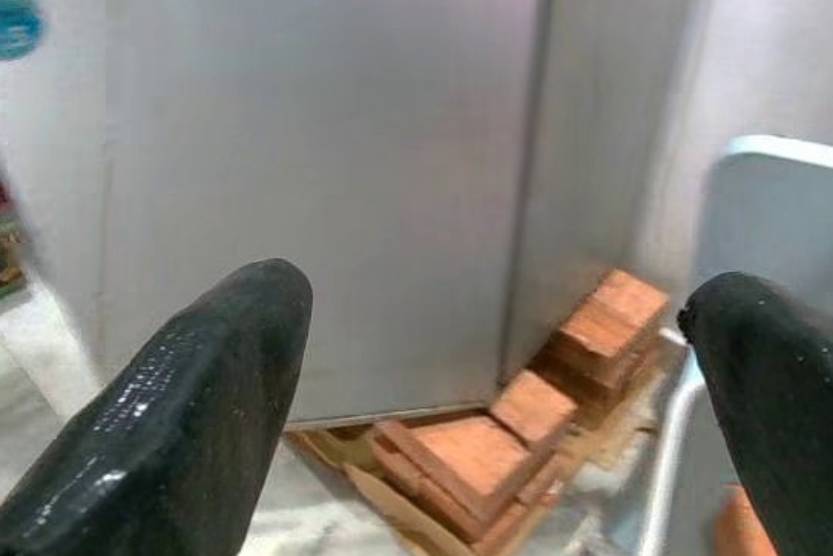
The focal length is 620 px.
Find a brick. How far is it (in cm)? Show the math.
Position in the image: (533, 409)
Edges: (506, 388), (562, 433)
Apparent span = sqrt((562 - 506)^2 + (433 - 388)^2) = 72 px
Actual span: about 9.4 cm
Distance = focal length * actual span / apparent span = 620 * 9.4 / 72 = 80.9 cm
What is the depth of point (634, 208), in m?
0.991
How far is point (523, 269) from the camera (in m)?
0.703
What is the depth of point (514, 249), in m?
0.661
